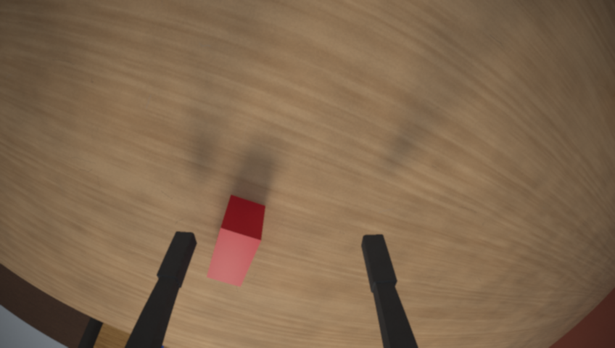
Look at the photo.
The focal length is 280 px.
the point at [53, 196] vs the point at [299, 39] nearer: The point at [299, 39].
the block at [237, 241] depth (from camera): 11.0 centimetres.
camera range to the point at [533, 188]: 13.5 centimetres.
